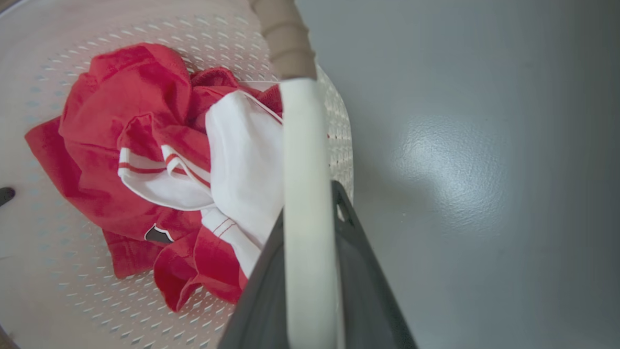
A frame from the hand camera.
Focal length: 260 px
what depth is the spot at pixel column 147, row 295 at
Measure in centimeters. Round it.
21 centimeters.
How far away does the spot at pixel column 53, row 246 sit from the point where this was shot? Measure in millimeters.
202 millimeters.
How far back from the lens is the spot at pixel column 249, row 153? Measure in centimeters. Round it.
14 centimeters.
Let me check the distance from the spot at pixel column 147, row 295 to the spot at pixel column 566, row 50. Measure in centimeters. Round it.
36 centimeters.
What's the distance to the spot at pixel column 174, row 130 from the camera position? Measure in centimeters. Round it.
15 centimeters.
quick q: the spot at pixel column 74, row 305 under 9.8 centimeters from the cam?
No.
